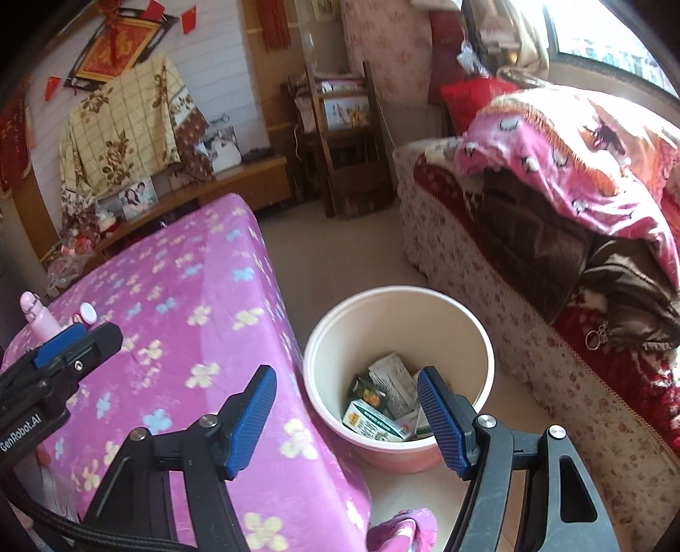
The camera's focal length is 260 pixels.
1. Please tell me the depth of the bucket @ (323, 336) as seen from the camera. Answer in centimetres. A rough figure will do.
Approx. 39 centimetres.
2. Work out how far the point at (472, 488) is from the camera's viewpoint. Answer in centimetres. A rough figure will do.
Approx. 5 centimetres.
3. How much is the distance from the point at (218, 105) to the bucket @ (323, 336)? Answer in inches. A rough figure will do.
Approx. 65 inches.
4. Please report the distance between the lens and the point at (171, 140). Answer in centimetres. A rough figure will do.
Approx. 99 centimetres.
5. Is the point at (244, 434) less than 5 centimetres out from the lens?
No.
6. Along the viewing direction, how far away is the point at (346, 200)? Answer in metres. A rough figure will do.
Approx. 1.35 metres.
